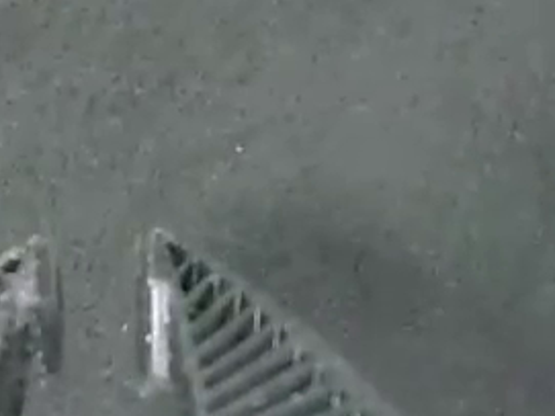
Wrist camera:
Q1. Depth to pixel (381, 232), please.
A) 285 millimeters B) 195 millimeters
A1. B)

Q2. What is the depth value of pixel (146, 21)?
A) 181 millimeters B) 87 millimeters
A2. A)

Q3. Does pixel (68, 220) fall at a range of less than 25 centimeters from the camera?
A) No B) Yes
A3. B)

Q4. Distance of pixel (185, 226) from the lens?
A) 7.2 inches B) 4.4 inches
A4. A)

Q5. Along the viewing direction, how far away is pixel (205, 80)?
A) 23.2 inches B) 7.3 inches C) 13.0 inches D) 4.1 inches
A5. B)

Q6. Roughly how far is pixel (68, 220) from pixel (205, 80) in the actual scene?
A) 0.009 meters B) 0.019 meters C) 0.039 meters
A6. C)

